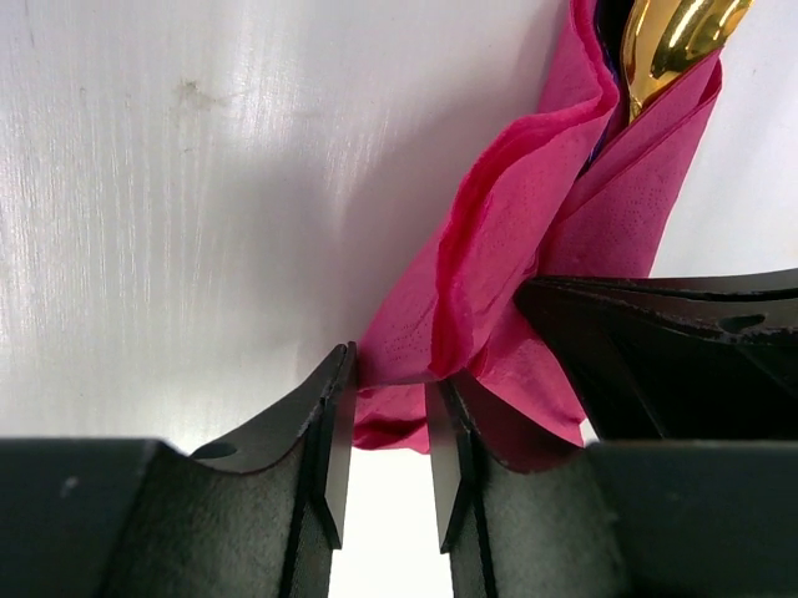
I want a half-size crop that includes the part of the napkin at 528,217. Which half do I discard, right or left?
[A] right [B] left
B
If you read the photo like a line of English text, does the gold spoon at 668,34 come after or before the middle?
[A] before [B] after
B
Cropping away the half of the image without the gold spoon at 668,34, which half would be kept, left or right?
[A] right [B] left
A
